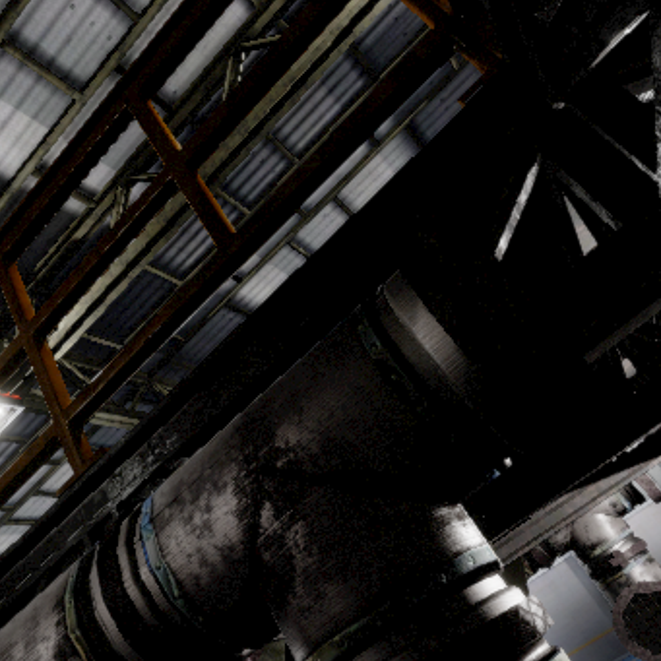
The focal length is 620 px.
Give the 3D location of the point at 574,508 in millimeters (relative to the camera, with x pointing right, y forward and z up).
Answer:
(2034, 5121, -1511)

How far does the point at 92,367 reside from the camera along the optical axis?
365 inches

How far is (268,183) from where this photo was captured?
874 centimetres

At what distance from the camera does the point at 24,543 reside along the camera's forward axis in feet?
7.76

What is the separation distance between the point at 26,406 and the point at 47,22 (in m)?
4.31

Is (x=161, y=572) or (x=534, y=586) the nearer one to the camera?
(x=161, y=572)

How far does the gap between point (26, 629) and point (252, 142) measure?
572 cm

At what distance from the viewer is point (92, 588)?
4.74ft

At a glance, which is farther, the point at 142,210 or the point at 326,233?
the point at 326,233

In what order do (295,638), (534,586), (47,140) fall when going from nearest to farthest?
(295,638), (47,140), (534,586)

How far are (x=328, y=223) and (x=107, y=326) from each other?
374 cm

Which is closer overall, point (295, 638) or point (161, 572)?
point (295, 638)

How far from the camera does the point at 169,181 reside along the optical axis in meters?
2.48

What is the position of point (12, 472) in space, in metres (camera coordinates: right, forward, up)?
(-1.33, 2.49, -0.60)

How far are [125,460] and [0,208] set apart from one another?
18.6ft

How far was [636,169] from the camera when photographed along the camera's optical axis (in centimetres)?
167

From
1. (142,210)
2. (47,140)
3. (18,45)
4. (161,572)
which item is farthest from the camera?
(47,140)

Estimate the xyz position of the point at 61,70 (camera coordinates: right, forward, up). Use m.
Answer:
(-2.63, 6.27, 2.48)

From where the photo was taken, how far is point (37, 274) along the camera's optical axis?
25.2 feet

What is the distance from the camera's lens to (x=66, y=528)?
2.32 m

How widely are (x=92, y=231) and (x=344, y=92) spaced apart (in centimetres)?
363

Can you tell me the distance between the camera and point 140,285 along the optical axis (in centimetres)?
885

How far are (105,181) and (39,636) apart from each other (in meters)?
6.67
